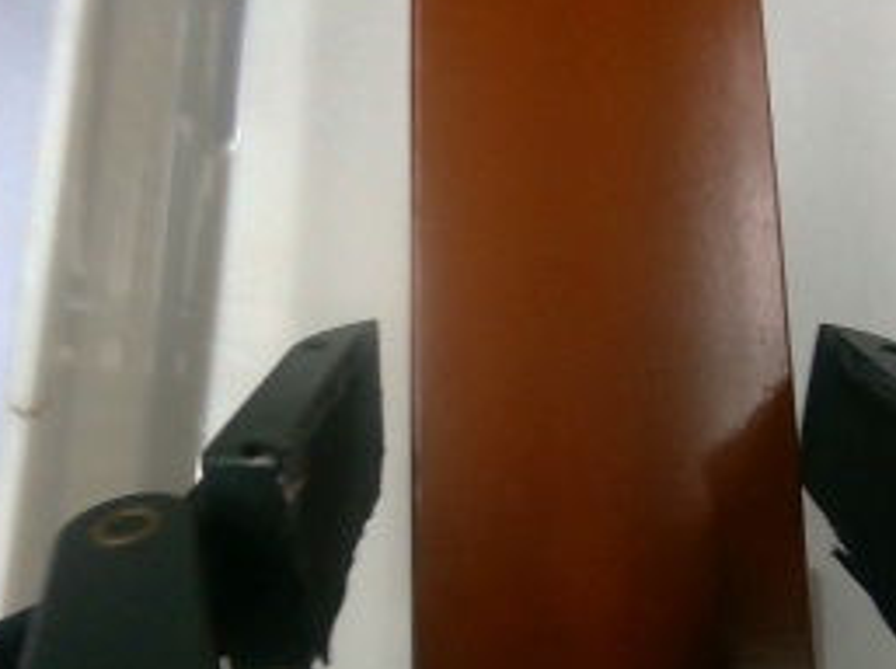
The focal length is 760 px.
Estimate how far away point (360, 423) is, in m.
0.087
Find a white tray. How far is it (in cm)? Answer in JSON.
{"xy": [308, 137], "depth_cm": 15.1}
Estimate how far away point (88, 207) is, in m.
0.115
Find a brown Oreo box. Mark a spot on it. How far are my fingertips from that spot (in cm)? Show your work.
Where the fingertips would meet: at (578, 388), depth ~ 11.2 cm
Brown Oreo box: at (590, 360), depth ~ 9.3 cm
Forward = object depth - fingertip depth = 9.3 - 11.2 = -1.9 cm
Right of the fingertips ~ 0.0 cm
Down from the fingertips ~ -0.5 cm
Total distance = sqrt(forward**2 + right**2 + down**2) = sqrt((-1.9)**2 + 0.0**2 + (-0.5)**2) = 2.0 cm
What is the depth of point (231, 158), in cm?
14.8
